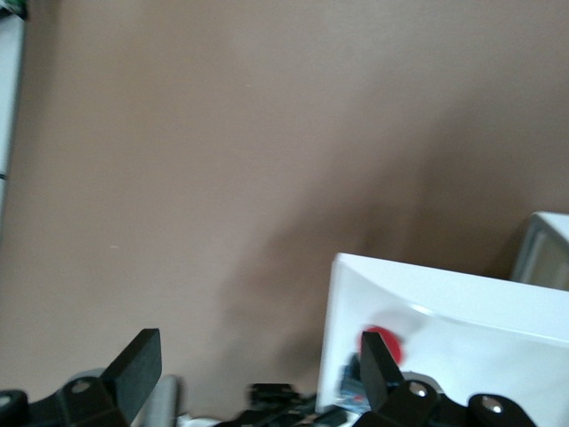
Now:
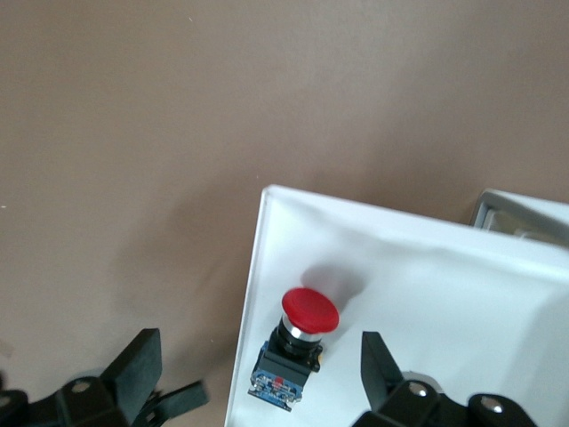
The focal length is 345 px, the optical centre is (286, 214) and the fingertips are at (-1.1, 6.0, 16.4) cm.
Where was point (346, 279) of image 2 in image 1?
[409, 320]
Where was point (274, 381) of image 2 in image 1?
[354, 397]
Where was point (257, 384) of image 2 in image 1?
[339, 399]
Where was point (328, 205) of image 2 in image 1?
[383, 275]
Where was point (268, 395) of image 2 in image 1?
[349, 406]
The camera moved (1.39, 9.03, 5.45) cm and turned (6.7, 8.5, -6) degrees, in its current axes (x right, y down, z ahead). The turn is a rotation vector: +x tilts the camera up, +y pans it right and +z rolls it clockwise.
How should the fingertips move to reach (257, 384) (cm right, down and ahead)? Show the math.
Match in image 1: (339, 399)
Lens distortion: small
Without the rotation = (339, 399) rotated by (-6.7, -8.5, 6) degrees = (266, 455)
Disparity in y = 455 - 384 = 71 px
Pixels from centre = 455 - 214 = 241 px
Depth = (focal length * move down - pixels from centre * move ahead) / disparity = (345 * 9.03 - 241 * 5.45) / 71 = (3115.35 - 1313.45) / 71 = 1801.9 / 71 = 25.4 cm
Right of the camera = (x - centre x) * depth / focal length = (257 - 286) * 25.4 / 345 = -2.1 cm
Down from the camera = (y - centre y) * depth / focal length = (384 - 214) * 25.4 / 345 = 12.5 cm
From the fingertips = (right, down, depth) - fingertips = (-2.1, 12.5, 25.4) - (-1.1, 6.0, 16.4) = (-1.0, 6.5, 9.0) cm
Between the fingers? no
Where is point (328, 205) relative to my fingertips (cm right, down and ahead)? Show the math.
Match in image 1: (383, 275)
Lens distortion: small
Without the rotation = (383, 275) rotated by (-6.7, -8.5, 6) degrees = (323, 323)
Disparity in y = 323 - 205 = 118 px
Pixels from centre = 323 - 214 = 109 px
Depth = (focal length * move down - pixels from centre * move ahead) / disparity = (345 * 9.03 - 109 * 5.45) / 118 = (3115.35 - 594.05) / 118 = 2521.3 / 118 = 21.4 cm
Right of the camera = (x - centre x) * depth / focal length = (328 - 286) * 21.4 / 345 = 2.6 cm
Down from the camera = (y - centre y) * depth / focal length = (205 - 214) * 21.4 / 345 = -0.6 cm
From the fingertips = (right, down, depth) - fingertips = (2.6, -0.6, 21.4) - (-1.1, 6.0, 16.4) = (3.7, -6.6, 5.0) cm
Between the fingers? no
